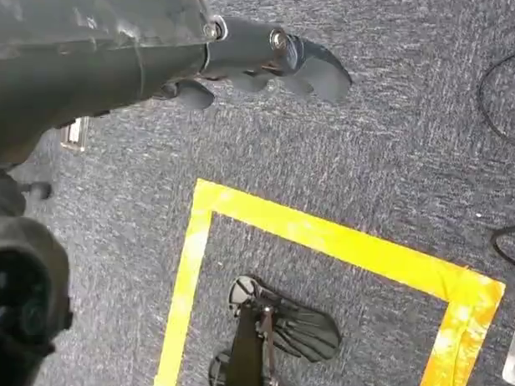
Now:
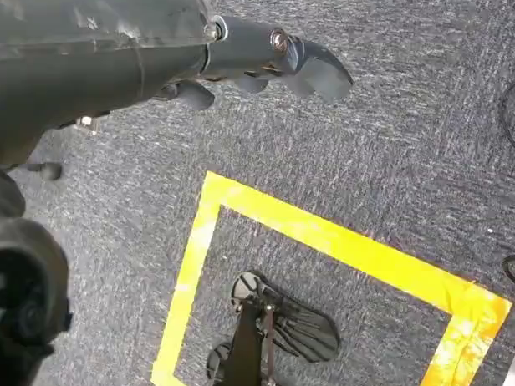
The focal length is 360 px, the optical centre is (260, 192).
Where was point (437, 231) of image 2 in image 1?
[428, 219]
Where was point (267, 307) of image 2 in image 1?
[266, 309]
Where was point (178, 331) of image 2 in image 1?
[177, 342]
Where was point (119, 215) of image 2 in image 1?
[111, 230]
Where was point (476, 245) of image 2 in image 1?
[466, 230]
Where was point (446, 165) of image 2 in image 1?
[431, 155]
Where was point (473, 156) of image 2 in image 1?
[456, 144]
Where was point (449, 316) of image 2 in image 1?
[446, 303]
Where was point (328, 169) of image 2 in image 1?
[316, 167]
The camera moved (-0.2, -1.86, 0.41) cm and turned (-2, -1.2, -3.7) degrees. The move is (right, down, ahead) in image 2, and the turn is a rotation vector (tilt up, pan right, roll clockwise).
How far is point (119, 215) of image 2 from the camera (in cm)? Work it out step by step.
Match in image 1: (111, 230)
Lens distortion: small
With the camera's turn undone = (111, 230) rotated by (2, 1.2, 3.7) degrees = (118, 208)
Shift in y = 208 - 215 = -7 px, too small to triangulate
Depth ≈ 89.8 cm
